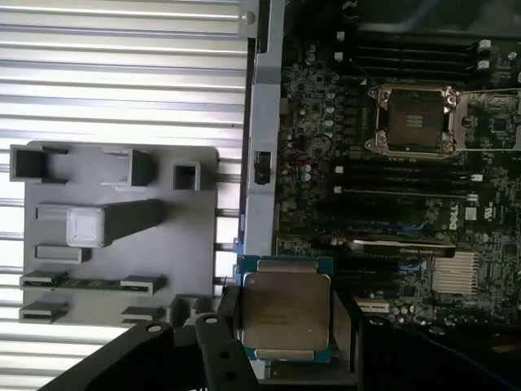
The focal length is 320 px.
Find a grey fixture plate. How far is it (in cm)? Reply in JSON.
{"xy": [174, 250], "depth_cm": 36.5}
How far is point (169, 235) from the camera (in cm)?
36.4
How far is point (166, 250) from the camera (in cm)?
36.5
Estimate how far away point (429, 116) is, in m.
0.34
